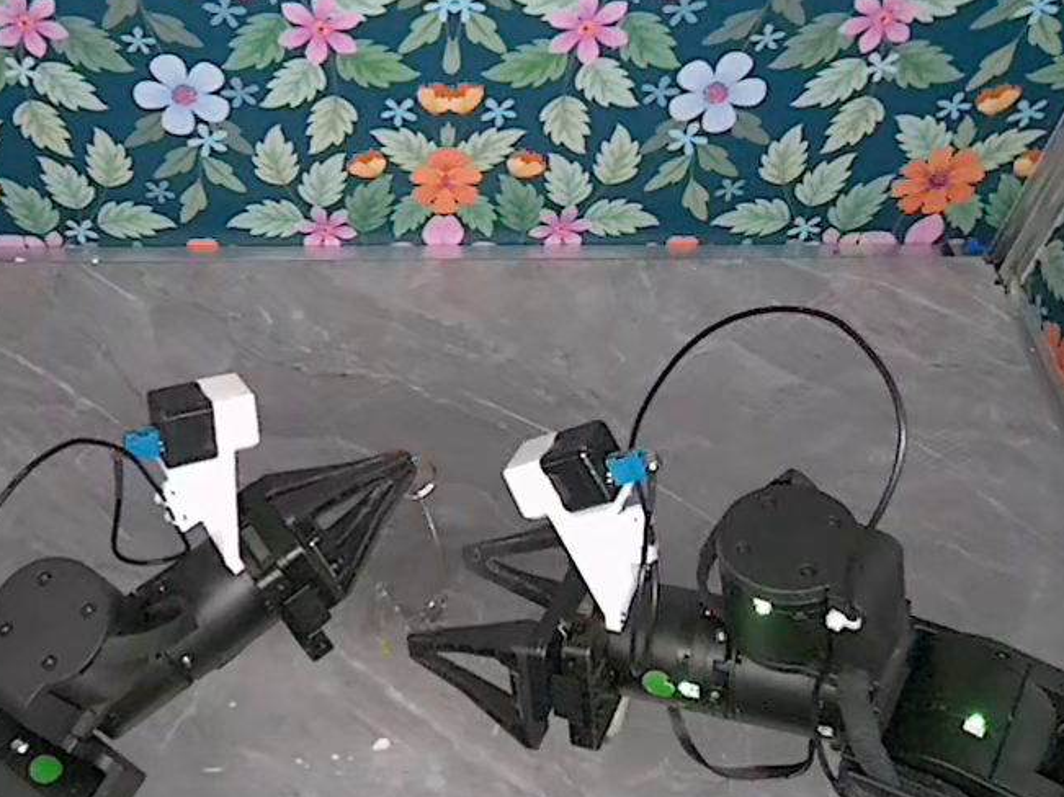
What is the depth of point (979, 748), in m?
0.481
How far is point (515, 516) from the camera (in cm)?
56.0
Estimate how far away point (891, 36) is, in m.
1.081
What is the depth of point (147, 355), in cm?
115.7
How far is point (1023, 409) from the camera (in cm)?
112.4
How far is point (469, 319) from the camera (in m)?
1.174
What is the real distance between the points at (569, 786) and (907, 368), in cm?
54.1
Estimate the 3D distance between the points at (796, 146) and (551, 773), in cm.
65.2
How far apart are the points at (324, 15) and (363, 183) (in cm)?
19.6
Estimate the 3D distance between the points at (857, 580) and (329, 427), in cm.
67.3
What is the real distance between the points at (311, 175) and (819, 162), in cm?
50.6
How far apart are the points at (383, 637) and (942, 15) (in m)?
0.813
